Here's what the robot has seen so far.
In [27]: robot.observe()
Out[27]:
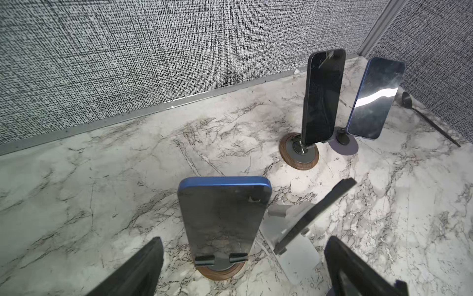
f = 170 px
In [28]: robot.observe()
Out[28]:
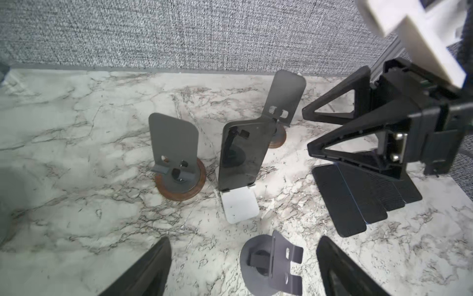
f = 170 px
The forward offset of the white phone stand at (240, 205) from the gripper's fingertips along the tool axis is 180mm.
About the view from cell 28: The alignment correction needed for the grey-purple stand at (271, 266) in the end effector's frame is 33mm to the right and 108mm down.
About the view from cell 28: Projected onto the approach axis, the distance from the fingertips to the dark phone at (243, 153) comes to 149mm.
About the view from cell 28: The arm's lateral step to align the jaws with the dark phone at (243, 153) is 3mm to the right.
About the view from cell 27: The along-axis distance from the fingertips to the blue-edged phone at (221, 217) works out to 45mm.
